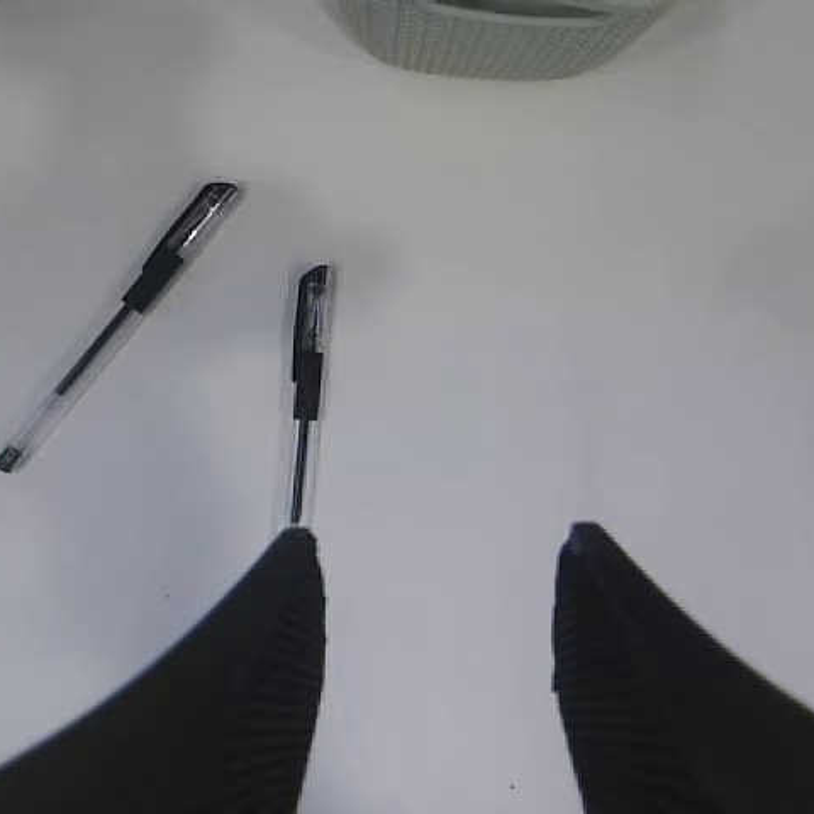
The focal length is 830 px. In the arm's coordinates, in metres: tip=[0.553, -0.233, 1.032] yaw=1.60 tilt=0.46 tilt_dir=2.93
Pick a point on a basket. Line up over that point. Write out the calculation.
Basket: pixel (494, 43)
Where the gripper would land: (360, 443)
Gap right in the image ≈ 0.053 m
Gap up in the image ≈ 0.161 m
Image right, in the arm's axes = (cos(yaw), sin(yaw)) = (cos(1.60), sin(1.60)) = (-0.029, 1.000)
Image up, in the arm's axes = (-sin(yaw), cos(yaw)) = (-1.000, -0.029)
Move = gap right × image right + gap up × image up = 0.053 × (-0.029, 1.000) + 0.161 × (-1.000, -0.029) = (-0.163, 0.048) m
Target = tip + move = (0.553, -0.233) + (-0.163, 0.048) = (0.390, -0.185) m
Distance to move = √((-0.163)² + 0.048²) = 0.170 m
Lined up to begin with (within 0.02 m)? 0.170 ≥ 0.02, so no
